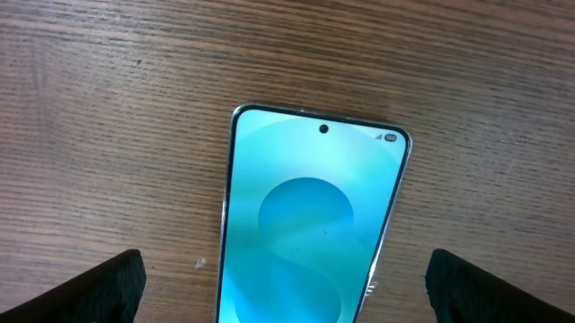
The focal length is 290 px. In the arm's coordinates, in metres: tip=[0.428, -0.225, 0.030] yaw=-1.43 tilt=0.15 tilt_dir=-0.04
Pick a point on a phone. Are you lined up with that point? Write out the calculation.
Phone: at (316, 162)
Going straight down, the gripper lands at: (283, 220)
Error right in the image ≈ 0.013 m
Error up in the image ≈ 0.025 m
Image right, in the arm's axes = (cos(yaw), sin(yaw)) = (cos(-1.43), sin(-1.43)) = (0.140, -0.990)
Image up, in the arm's axes = (-sin(yaw), cos(yaw)) = (0.990, 0.140)
Move = error right × image right + error up × image up = 0.013 × (0.140, -0.990) + 0.025 × (0.990, 0.140) = (0.027, -0.009) m
Target = tip + move = (0.428, -0.225) + (0.027, -0.009) = (0.455, -0.234) m
Length of the move = √(0.027² + (-0.009)²) = 0.028 m
Lined up (within 0.02 m)? 0.028 ≥ 0.02, so no
